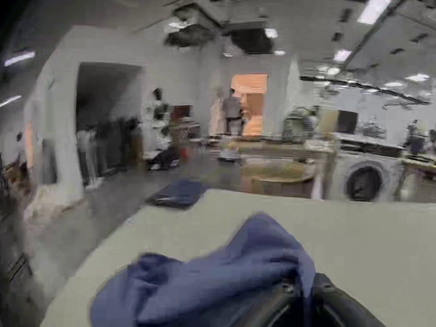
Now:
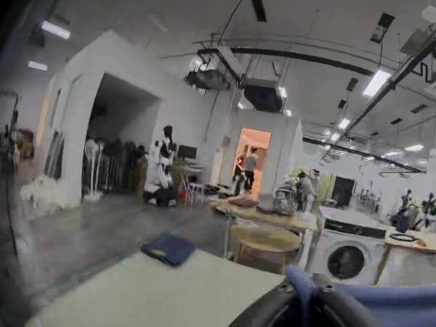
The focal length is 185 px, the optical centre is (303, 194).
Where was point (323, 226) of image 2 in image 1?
[338, 148]
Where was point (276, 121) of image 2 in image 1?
[269, 62]
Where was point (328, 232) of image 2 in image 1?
[344, 154]
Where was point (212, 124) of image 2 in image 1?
[201, 78]
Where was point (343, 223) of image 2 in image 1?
[359, 143]
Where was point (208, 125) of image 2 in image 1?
[197, 80]
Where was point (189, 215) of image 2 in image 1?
[194, 169]
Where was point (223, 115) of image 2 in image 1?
[211, 67]
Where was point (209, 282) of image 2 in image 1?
[226, 216]
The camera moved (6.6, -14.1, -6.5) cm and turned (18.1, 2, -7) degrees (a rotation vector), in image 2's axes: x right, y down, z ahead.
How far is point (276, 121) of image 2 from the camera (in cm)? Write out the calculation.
Same point in image 1: (269, 62)
Lens distortion: too large to triangulate
Depth by eye ≈ 630.4 cm
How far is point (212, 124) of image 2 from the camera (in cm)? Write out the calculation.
Same point in image 1: (201, 78)
Lens distortion: too large to triangulate
Depth by eye ≈ 552.3 cm
